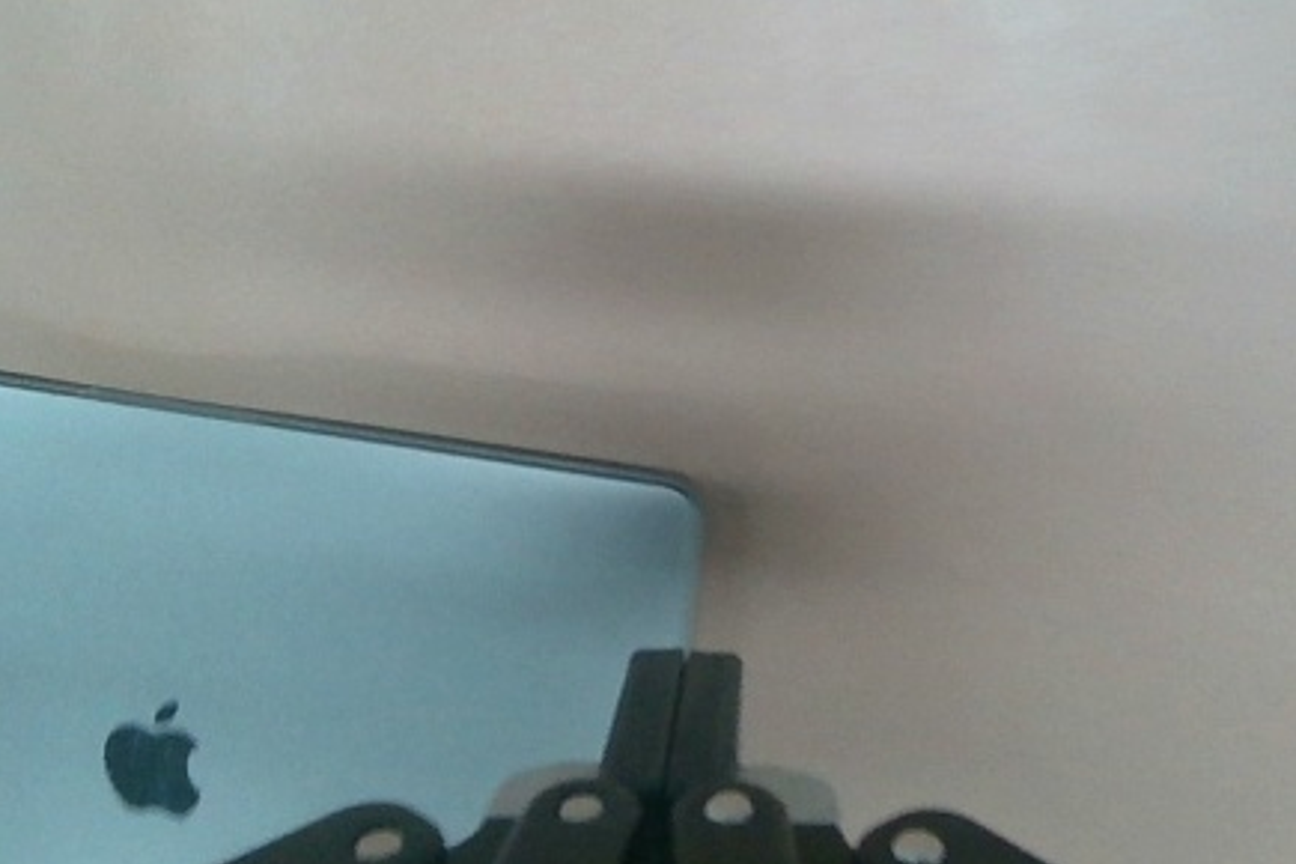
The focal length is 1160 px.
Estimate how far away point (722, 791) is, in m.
0.120
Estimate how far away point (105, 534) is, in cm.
32.4
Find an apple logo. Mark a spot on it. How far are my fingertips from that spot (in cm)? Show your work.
Where the fingertips would meet: pixel (691, 725), depth ~ 16.4 cm
Apple logo: pixel (147, 761), depth ~ 33.4 cm
Ahead = object depth - fingertip depth = 33.4 - 16.4 = 17.0 cm
Right of the fingertips ~ -17.1 cm
Down from the fingertips ~ 7.4 cm
Straight-line distance = sqrt(ahead**2 + right**2 + down**2) = sqrt(17.0**2 + (-17.1)**2 + 7.4**2) = 25.2 cm
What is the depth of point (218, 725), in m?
0.330
